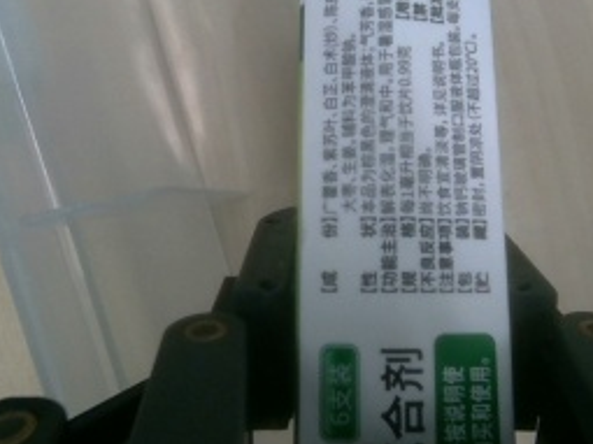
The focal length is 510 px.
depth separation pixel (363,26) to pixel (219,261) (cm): 13
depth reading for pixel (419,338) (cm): 7
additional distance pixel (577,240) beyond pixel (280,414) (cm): 11
